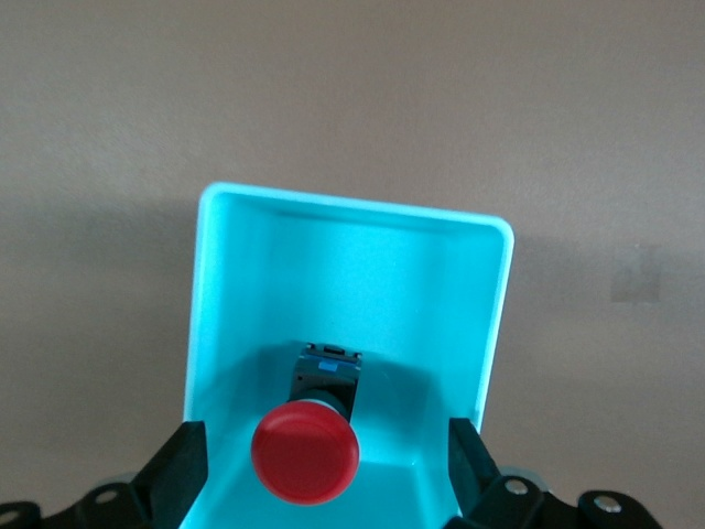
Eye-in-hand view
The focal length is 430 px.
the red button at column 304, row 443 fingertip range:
2 centimeters
